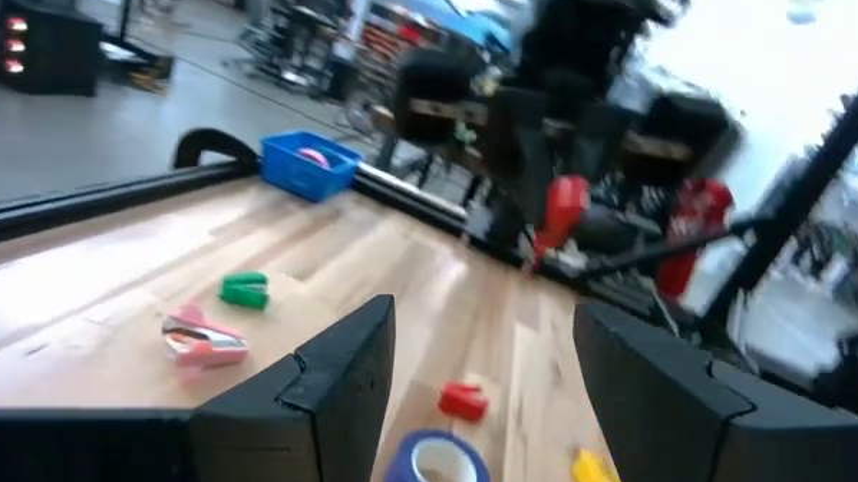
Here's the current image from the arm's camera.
Is the purple-blue tape roll seen at [436, 471] leftward or rightward of the gripper?
[A] left
[B] right
[A] left

What is the depth gap between the gripper fingertips and the purple-blue tape roll seen at [436, 471], along the approach direction only?
[A] 4.0 cm
[B] 28.2 cm
[C] 14.8 cm
[D] 7.7 cm
[C] 14.8 cm

